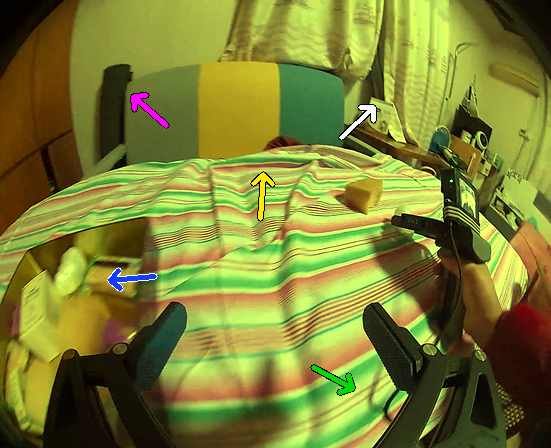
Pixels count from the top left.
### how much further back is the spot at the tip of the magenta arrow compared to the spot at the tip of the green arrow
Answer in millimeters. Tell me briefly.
Roughly 505 millimeters.

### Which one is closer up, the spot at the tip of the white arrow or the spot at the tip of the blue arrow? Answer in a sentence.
That's the spot at the tip of the blue arrow.

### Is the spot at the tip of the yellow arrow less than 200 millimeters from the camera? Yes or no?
no

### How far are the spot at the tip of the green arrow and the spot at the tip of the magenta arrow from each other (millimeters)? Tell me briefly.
Around 1202 millimeters.

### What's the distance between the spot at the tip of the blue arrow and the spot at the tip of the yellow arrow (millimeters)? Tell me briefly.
Estimated: 366 millimeters.

